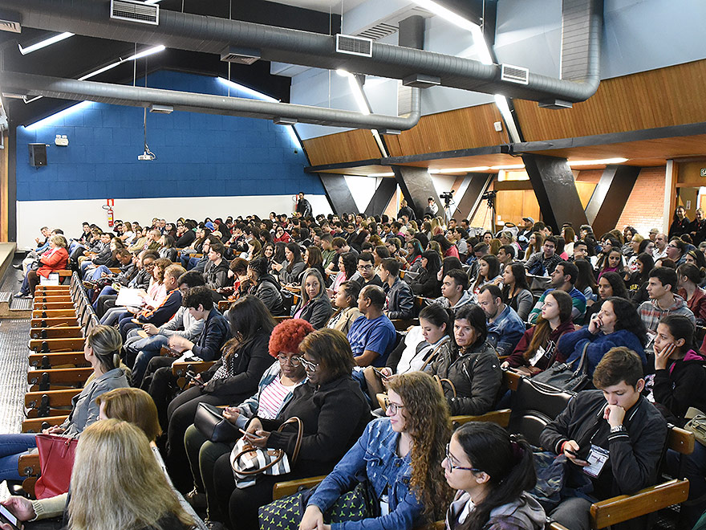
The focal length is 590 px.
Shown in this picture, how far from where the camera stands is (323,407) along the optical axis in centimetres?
258

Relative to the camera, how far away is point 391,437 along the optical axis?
2.23 meters

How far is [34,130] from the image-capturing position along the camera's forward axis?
15938mm

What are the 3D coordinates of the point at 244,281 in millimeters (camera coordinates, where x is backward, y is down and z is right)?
(-5902, 163, -1080)

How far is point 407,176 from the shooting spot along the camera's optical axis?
53.3ft

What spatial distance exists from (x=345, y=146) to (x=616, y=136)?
29.6 ft

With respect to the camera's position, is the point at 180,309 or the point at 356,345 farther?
the point at 180,309

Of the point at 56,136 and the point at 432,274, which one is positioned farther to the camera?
the point at 56,136

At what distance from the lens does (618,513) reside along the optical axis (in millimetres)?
2089

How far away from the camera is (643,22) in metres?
8.34

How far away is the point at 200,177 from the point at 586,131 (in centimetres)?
1201

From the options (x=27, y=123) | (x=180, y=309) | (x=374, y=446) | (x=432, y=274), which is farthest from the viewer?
(x=27, y=123)

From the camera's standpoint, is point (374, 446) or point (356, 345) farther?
point (356, 345)

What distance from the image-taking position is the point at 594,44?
29.2 feet

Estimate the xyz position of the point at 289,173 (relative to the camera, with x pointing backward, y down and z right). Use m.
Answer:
(-19.69, -3.02, -2.11)

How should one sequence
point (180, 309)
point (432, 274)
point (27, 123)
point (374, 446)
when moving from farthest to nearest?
point (27, 123), point (432, 274), point (180, 309), point (374, 446)

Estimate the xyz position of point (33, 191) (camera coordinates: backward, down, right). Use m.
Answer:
(-16.07, -1.98, -8.61)

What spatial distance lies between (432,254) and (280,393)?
3781 mm

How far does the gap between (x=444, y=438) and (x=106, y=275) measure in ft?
22.0

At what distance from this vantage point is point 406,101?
13313 mm

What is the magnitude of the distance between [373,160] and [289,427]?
46.8 feet

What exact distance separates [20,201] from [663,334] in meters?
16.8

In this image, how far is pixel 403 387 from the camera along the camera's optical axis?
2.14 metres
